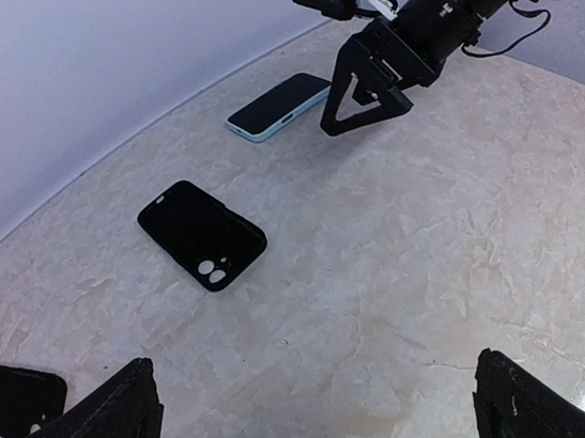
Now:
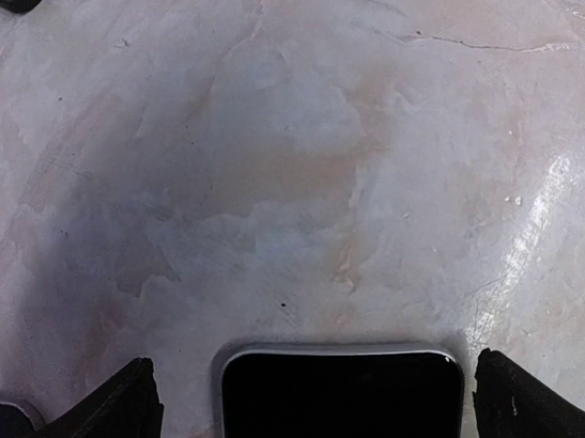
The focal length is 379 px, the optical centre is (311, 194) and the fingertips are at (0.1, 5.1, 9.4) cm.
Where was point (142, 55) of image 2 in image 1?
[296, 352]
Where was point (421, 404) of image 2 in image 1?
out of view
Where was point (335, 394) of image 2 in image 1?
out of view
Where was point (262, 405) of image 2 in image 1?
out of view
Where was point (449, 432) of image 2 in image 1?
out of view
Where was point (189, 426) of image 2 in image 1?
out of view
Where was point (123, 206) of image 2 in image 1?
[279, 425]
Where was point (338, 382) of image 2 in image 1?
out of view
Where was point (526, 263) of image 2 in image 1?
out of view
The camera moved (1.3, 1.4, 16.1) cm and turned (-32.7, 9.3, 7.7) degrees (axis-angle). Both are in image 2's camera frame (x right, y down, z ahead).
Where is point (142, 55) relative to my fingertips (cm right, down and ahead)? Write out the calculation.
In image 1: (296, 352)
Lens distortion: too large to triangulate
Estimated depth ~ 13.1 cm
Right of the camera ~ -6.6 cm
Down from the camera ~ -5.4 cm
Offset = (right, down, depth) - fingertips = (-6.6, -5.4, 13.1) - (0.1, 5.1, 9.4) = (-6.7, -10.5, 3.7) cm
If I closed now, would that point be between the fingertips? no
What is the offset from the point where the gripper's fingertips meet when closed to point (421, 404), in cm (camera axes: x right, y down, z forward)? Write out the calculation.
In image 1: out of view, so can't triangulate
Estimated depth ~ 9.4 cm
Right of the camera ~ 3.2 cm
Down from the camera ~ 6.1 cm
Offset = (right, down, depth) - fingertips = (3.2, 6.1, 9.4) - (0.1, 5.1, 9.4) = (3.1, 1.0, 0.0) cm
If I closed now, would that point be between the fingertips? maybe
